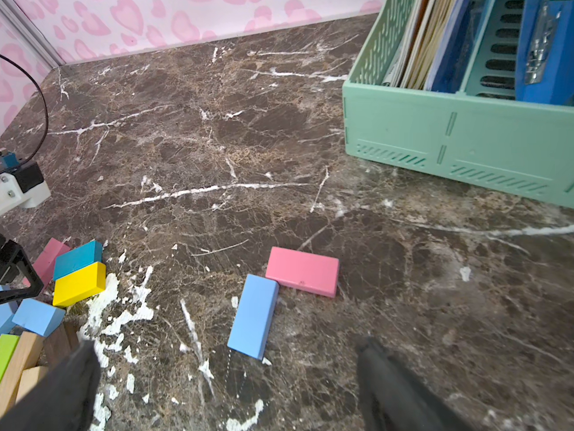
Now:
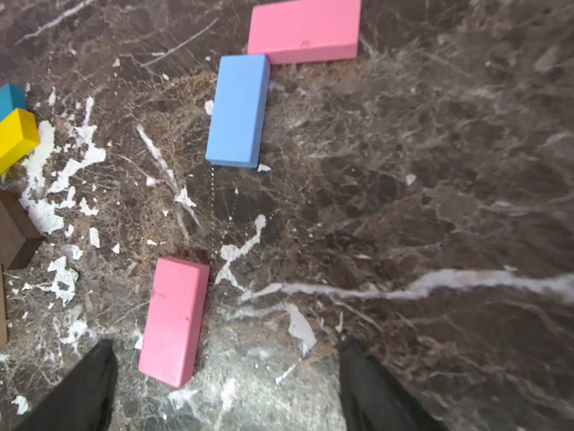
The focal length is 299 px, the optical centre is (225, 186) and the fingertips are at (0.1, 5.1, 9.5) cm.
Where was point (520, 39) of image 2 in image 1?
[433, 318]
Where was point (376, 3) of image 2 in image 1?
[349, 264]
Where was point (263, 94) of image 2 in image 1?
[272, 305]
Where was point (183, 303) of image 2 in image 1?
out of view
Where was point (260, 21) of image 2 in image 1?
[275, 257]
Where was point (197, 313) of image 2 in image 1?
out of view
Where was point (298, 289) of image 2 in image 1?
out of view
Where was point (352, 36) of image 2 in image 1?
[331, 287]
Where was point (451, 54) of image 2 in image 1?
[392, 315]
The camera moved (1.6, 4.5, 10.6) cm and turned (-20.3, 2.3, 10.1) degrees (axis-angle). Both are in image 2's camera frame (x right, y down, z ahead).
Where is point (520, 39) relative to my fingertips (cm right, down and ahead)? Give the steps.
Match in image 1: (433, 318)
Lens distortion: small, but non-square pixels can throw off triangulation
Estimated depth ≈ 14.0 cm
Right of the camera ≈ 13.9 cm
Down from the camera ≈ -6.5 cm
From the fingertips = (right, down, depth) − fingertips = (13.9, -6.5, 14.0) − (0.1, 5.1, 9.5) = (13.8, -11.6, 4.5) cm
If I closed now, would that point be between the fingertips? no
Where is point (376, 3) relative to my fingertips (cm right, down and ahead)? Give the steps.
Match in image 1: (349, 264)
Lens distortion: small, but non-square pixels can throw off triangulation
Estimated depth ≈ 16.8 cm
Right of the camera ≈ 8.6 cm
Down from the camera ≈ -9.6 cm
From the fingertips = (right, down, depth) − fingertips = (8.6, -9.6, 16.8) − (0.1, 5.1, 9.5) = (8.5, -14.7, 7.3) cm
If I closed now, would that point be between the fingertips? no
